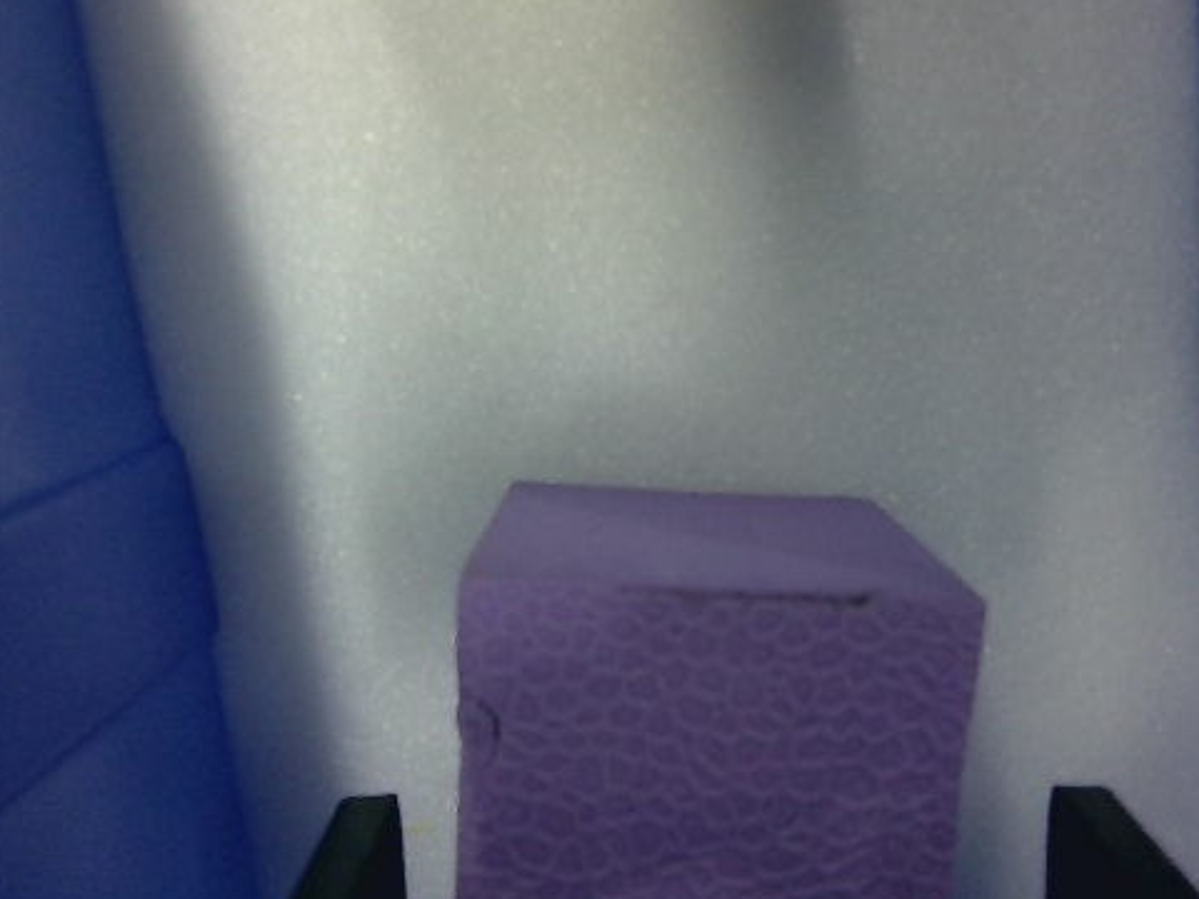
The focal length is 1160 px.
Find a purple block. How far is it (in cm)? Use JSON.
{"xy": [720, 750], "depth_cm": 13.6}
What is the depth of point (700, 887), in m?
0.138
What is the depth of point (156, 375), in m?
0.186
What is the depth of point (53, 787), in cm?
14.6
